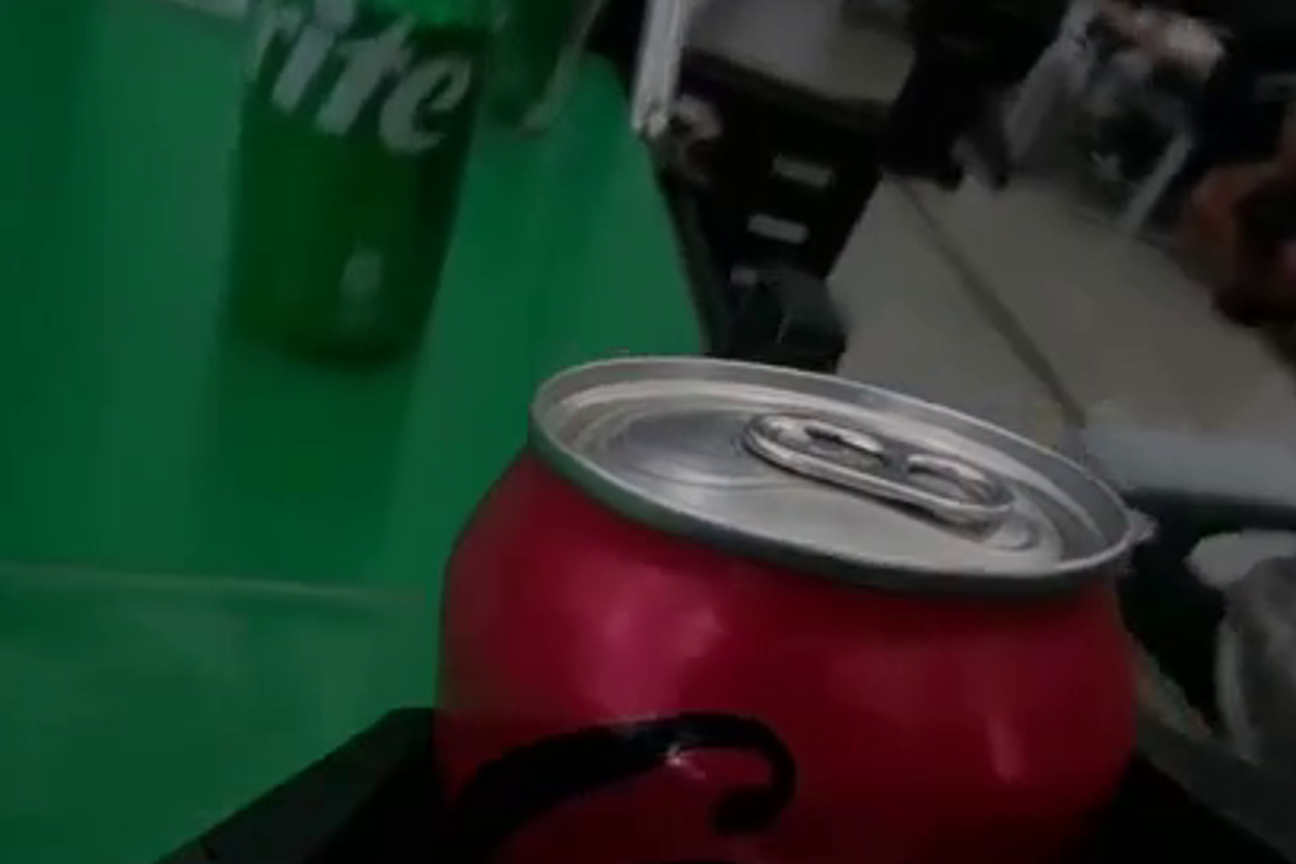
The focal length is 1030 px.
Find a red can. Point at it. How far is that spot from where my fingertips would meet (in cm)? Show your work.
Where the fingertips would meet: pixel (731, 758), depth ≈ 11.0 cm
Red can: pixel (789, 760), depth ≈ 7.6 cm
Forward = object depth − fingertip depth = 7.6 − 11.0 = -3.4 cm
Right of the fingertips ≈ 0.1 cm
Down from the fingertips ≈ -0.6 cm
Total distance = √(forward² + right² + down²) = √((-3.4)² + 0.1² + (-0.6)²) = 3.5 cm
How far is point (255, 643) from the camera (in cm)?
23.7
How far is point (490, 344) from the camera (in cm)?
37.3
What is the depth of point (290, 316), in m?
0.31
